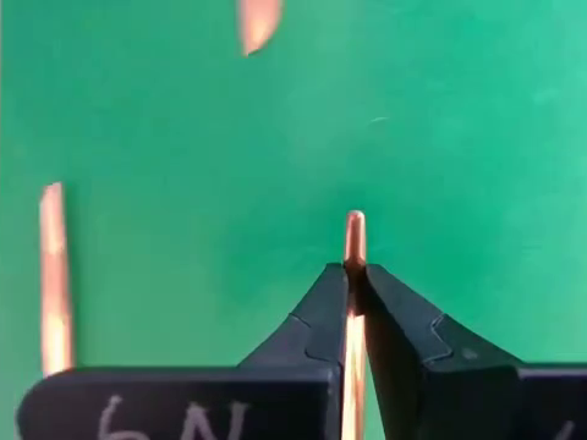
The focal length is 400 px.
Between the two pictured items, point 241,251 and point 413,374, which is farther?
point 241,251

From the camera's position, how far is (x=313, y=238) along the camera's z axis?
167 millimetres

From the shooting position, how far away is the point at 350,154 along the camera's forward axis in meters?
0.164

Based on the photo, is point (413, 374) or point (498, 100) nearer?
point (413, 374)

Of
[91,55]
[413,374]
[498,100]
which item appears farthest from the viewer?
[91,55]

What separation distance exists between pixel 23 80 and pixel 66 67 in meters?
0.020

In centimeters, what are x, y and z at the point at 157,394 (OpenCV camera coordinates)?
(-1.1, 1.5, 3.5)

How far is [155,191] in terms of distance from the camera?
0.175 meters

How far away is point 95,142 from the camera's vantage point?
0.582 ft

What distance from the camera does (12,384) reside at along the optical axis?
18.4cm

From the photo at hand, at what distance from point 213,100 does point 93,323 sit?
0.109 m

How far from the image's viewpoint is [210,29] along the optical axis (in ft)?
0.560

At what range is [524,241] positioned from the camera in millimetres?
156

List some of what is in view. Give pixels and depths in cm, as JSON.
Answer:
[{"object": "thin tan wooden utensil", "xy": [352, 245], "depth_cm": 16.1}]

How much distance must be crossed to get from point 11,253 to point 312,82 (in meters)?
0.150

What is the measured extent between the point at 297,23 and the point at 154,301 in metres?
0.132

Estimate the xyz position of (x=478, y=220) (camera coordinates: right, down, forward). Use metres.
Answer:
(0.076, 0.000, 0.159)

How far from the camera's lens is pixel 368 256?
0.164m
